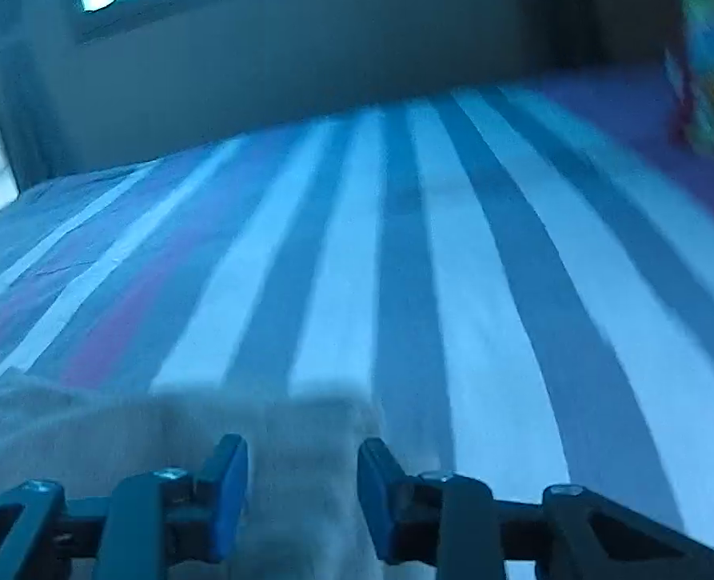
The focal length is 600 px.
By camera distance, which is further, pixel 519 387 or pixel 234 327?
pixel 234 327

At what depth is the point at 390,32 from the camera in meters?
1.687

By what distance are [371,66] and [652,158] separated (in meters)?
1.281

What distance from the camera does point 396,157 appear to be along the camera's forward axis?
30.56 inches

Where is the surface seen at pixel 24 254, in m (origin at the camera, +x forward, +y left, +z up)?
(0.746, 0.463, 0.053)

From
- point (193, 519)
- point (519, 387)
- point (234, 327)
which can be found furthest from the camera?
point (234, 327)

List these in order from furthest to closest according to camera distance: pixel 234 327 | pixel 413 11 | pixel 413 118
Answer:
pixel 413 11, pixel 413 118, pixel 234 327

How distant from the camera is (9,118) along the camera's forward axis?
5.758ft

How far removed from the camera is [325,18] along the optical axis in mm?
1684

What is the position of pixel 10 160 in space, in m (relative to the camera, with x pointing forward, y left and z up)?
(1.824, 1.209, 0.471)

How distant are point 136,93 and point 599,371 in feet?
6.030

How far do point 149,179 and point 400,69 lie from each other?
98.1cm

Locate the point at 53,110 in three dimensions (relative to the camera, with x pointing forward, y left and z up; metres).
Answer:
(1.810, 1.031, 0.630)

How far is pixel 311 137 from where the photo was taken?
1.034 m

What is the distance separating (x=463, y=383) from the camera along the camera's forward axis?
31.2 centimetres

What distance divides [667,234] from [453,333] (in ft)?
0.692

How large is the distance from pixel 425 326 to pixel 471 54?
1544 millimetres

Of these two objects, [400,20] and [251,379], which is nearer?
[251,379]

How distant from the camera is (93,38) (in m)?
1.727

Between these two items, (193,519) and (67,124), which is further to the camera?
(67,124)

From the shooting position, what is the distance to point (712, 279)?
353 mm

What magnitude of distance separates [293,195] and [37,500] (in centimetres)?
63.8

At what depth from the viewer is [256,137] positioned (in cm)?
117.6
